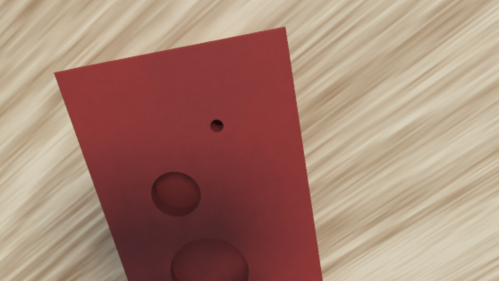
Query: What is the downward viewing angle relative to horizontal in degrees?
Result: 73°
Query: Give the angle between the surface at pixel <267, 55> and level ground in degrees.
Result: 0°
